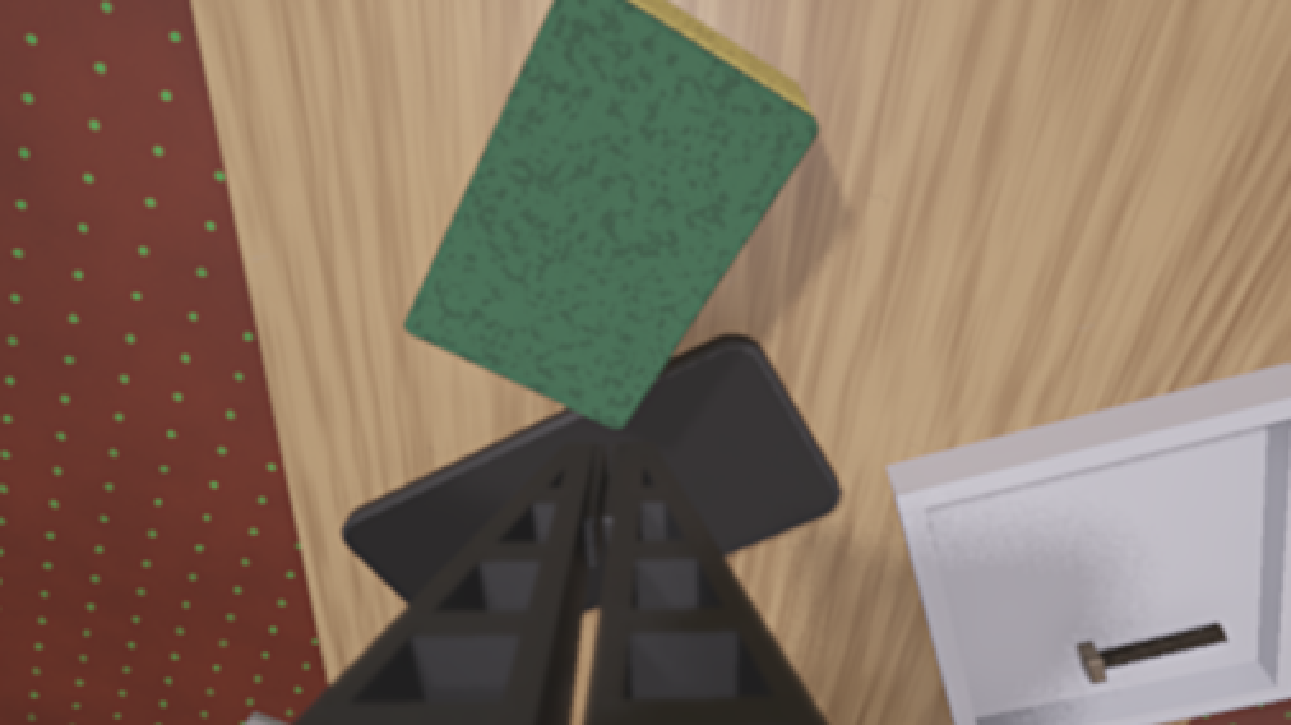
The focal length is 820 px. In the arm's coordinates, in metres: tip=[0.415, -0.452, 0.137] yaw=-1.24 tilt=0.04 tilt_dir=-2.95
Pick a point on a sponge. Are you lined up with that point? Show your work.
Sponge: pixel (611, 197)
Going straight down, the gripper lands at: (639, 242)
Offset right in the picture ≈ -0.006 m
Offset up in the picture ≈ 0.010 m
Picture right, in the arm's axes = (cos(yaw), sin(yaw)) = (cos(-1.24), sin(-1.24)) = (0.325, -0.946)
Picture up, in the arm's axes = (-sin(yaw), cos(yaw)) = (0.946, 0.325)
Move = offset right × picture right + offset up × picture up = -0.006 × (0.325, -0.946) + 0.010 × (0.946, 0.325) = (0.008, 0.009) m
New position = tip + move = (0.415, -0.452) + (0.008, 0.009) = (0.423, -0.443) m
Distance to move = √(0.008² + 0.009²) = 0.012 m
Lined up (within 0.02 m)? 0.012 < 0.02, so yes
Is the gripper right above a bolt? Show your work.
Bolt: pixel (1146, 649)
Going straight down, the gripper lands at: (639, 242)
Offset right in the picture ≈ 0.181 m
Offset up in the picture ≈ -0.176 m
Picture right, in the arm's axes = (cos(yaw), sin(yaw)) = (cos(-1.24), sin(-1.24)) = (0.325, -0.946)
Picture up, in the arm's axes = (-sin(yaw), cos(yaw)) = (0.946, 0.325)
Move = offset right × picture right + offset up × picture up = 0.181 × (0.325, -0.946) + (-0.176) × (0.946, 0.325) = (-0.108, -0.228) m
New position = tip + move = (0.415, -0.452) + (-0.108, -0.228) = (0.307, -0.680) m
Distance to move = √((-0.108)² + (-0.228)²) = 0.252 m
Lined up (within 0.02 m)? 0.252 ≥ 0.02, so no
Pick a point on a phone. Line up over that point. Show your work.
Phone: pixel (700, 430)
Going straight down, the gripper lands at: (639, 242)
Offset right in the picture ≈ 0.015 m
Offset up in the picture ≈ -0.076 m
Picture right, in the arm's axes = (cos(yaw), sin(yaw)) = (cos(-1.24), sin(-1.24)) = (0.325, -0.946)
Picture up, in the arm's axes = (-sin(yaw), cos(yaw)) = (0.946, 0.325)
Move = offset right × picture right + offset up × picture up = 0.015 × (0.325, -0.946) + (-0.076) × (0.946, 0.325) = (-0.067, -0.039) m
New position = tip + move = (0.415, -0.452) + (-0.067, -0.039) = (0.348, -0.491) m
Distance to move = √((-0.067)² + (-0.039)²) = 0.078 m
Already lined up (within 0.02 m)? 0.078 ≥ 0.02, so no
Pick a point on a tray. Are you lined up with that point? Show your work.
Tray: pixel (1118, 560)
Going straight down, the gripper lands at: (639, 242)
Offset right in the picture ≈ 0.164 m
Offset up in the picture ≈ -0.140 m
Picture right, in the arm's axes = (cos(yaw), sin(yaw)) = (cos(-1.24), sin(-1.24)) = (0.325, -0.946)
Picture up, in the arm's axes = (-sin(yaw), cos(yaw)) = (0.946, 0.325)
Move = offset right × picture right + offset up × picture up = 0.164 × (0.325, -0.946) + (-0.140) × (0.946, 0.325) = (-0.079, -0.201) m
New position = tip + move = (0.415, -0.452) + (-0.079, -0.201) = (0.336, -0.653) m
Distance to move = √((-0.079)² + (-0.201)²) = 0.216 m
Lined up (within 0.02 m)? 0.216 ≥ 0.02, so no
